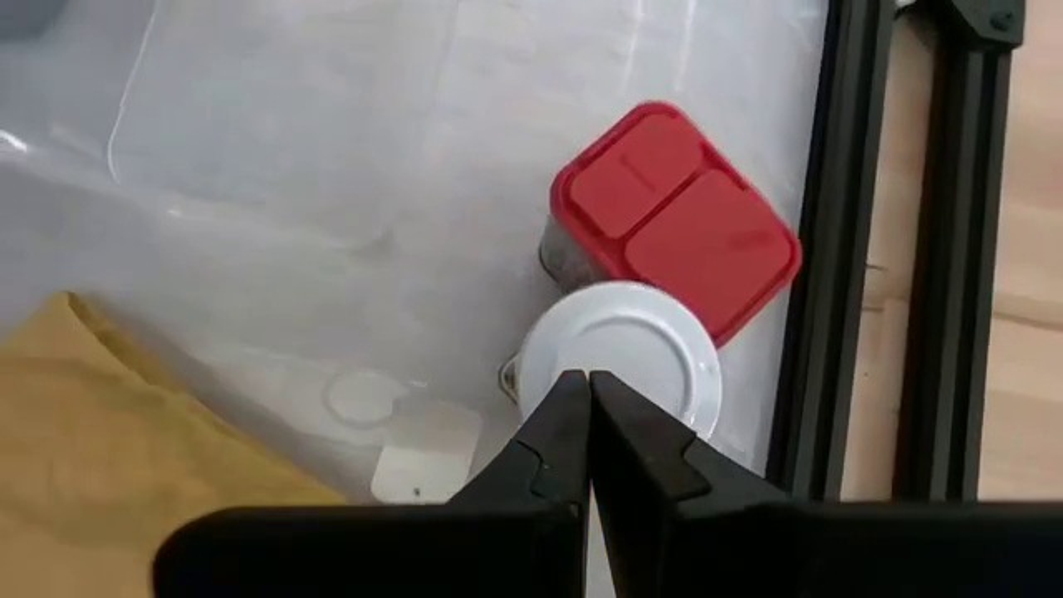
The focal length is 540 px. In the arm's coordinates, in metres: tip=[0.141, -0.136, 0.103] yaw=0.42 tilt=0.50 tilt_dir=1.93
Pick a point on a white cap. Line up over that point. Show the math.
White cap: pixel (618, 329)
Going straight down, the gripper lands at: (560, 385)
Gap right in the picture: about 0.007 m
Gap up in the picture: about 0.013 m
Picture right, in the arm's axes = (cos(yaw), sin(yaw)) = (cos(0.42), sin(0.42)) = (0.913, 0.408)
Picture up, in the arm's axes = (-sin(yaw), cos(yaw)) = (-0.408, 0.913)
Move = gap right * picture right + gap up * picture up = 0.007 * (0.913, 0.408) + 0.013 * (-0.408, 0.913) = (0.001, 0.015) m
New position = tip + move = (0.141, -0.136) + (0.001, 0.015) = (0.142, -0.121) m
Length of the move = sqrt(0.001^2 + 0.015^2) = 0.015 m
Lined up already (within 0.02 m)? 0.015 < 0.02, so yes
